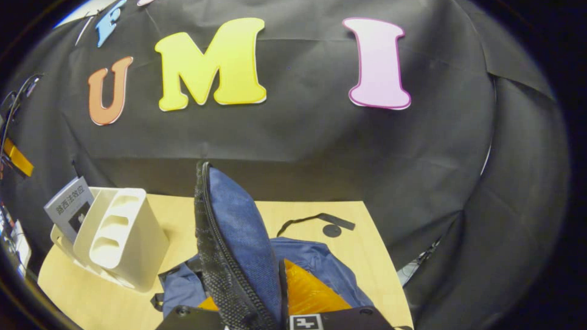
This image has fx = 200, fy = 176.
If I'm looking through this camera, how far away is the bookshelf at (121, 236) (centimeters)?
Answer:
26.4 centimeters
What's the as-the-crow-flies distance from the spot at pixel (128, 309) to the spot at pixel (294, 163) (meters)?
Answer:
0.654 meters
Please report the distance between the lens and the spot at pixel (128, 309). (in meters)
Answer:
0.204 meters
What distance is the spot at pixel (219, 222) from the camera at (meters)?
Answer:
0.087 meters
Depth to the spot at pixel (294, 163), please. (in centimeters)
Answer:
60.5 centimeters
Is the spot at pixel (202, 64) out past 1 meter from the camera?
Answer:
nope
